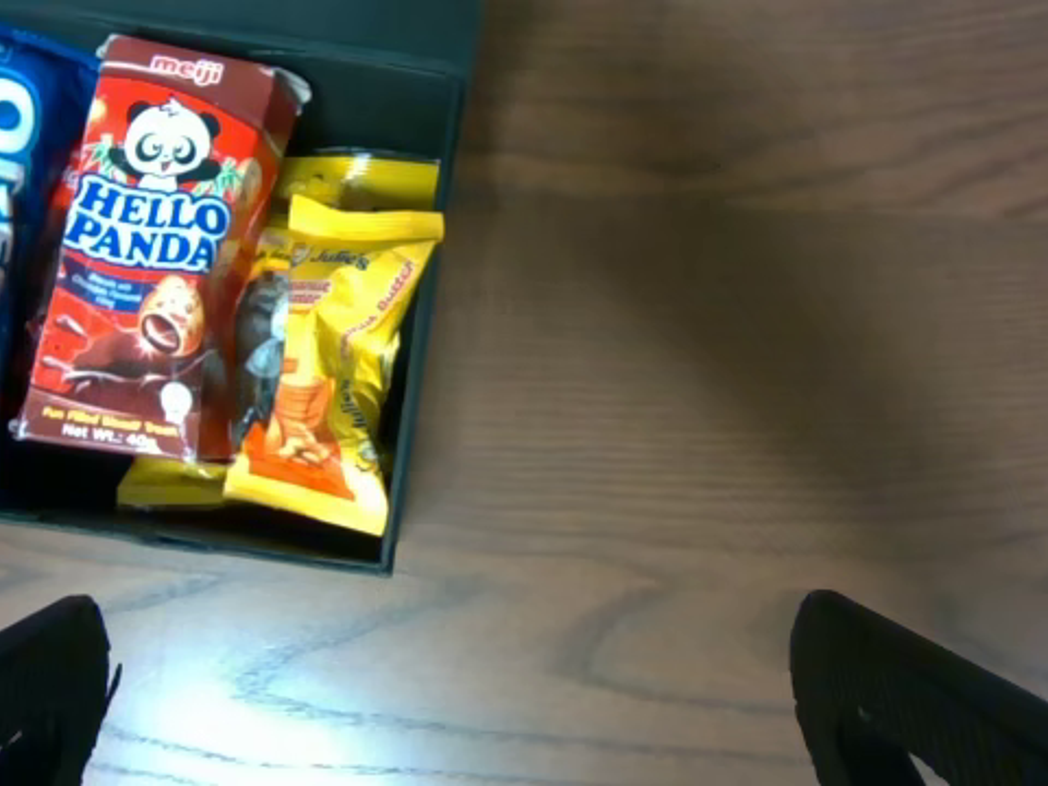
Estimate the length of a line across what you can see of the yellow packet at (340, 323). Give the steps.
Actual size ≈ 10.7 cm
Opposite edges: (303, 514), (362, 214)
Apparent size = sqrt((362 - 303)^2 + (514 - 214)^2) = 306 px
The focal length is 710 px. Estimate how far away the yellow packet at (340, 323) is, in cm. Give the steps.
Distance from the camera = focal length * actual size / apparent size = 710 * 10.7 / 306 = 24.8 cm
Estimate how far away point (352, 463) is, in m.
0.25
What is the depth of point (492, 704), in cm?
31.3
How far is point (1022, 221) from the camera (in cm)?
34.9
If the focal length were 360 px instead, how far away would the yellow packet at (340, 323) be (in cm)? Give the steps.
Distance from the camera = focal length * actual size / apparent size = 360 * 10.7 / 306 = 12.6 cm
